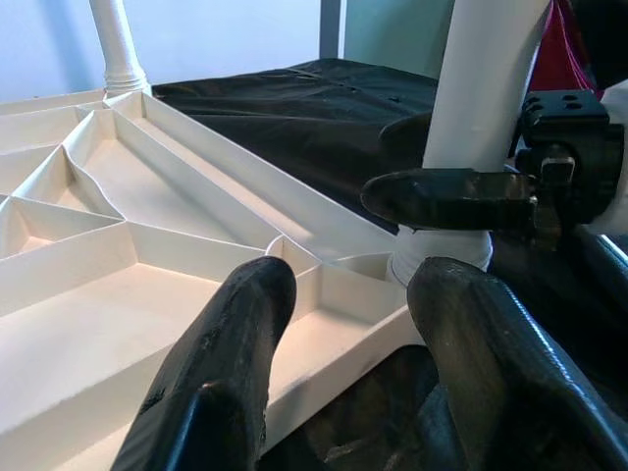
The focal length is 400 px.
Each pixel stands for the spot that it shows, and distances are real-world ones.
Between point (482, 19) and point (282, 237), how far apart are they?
0.14m

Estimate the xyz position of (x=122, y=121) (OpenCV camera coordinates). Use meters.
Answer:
(-0.199, -0.113, 0.393)

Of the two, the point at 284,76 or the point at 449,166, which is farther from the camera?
the point at 284,76

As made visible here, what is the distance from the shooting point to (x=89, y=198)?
0.949ft

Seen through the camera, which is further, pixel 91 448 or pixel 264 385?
pixel 91 448

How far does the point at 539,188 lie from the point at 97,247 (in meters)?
0.23

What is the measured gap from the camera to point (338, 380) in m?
0.16

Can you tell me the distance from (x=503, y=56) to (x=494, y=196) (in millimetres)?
55

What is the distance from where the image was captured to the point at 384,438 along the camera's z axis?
0.15 metres

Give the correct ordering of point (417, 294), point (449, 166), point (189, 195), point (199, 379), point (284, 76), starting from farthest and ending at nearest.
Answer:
1. point (284, 76)
2. point (189, 195)
3. point (449, 166)
4. point (417, 294)
5. point (199, 379)

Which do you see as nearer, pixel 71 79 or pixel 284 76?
pixel 71 79

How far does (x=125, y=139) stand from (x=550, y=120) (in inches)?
14.86

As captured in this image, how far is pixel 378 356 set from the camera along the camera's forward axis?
174 mm

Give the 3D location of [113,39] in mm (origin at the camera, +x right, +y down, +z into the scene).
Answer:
(-227, -212, 429)

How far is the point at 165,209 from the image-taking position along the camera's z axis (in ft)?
0.97

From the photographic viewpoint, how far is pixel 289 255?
0.731 ft

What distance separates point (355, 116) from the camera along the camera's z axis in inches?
23.50

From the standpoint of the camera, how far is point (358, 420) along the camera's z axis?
160 millimetres

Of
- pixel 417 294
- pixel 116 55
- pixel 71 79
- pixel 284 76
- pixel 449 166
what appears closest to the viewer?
pixel 417 294

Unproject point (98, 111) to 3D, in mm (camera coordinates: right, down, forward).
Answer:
(-221, -122, 390)

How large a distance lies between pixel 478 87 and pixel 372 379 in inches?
5.20

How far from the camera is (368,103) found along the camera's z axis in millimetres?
659

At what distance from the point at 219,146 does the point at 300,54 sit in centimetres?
64.3
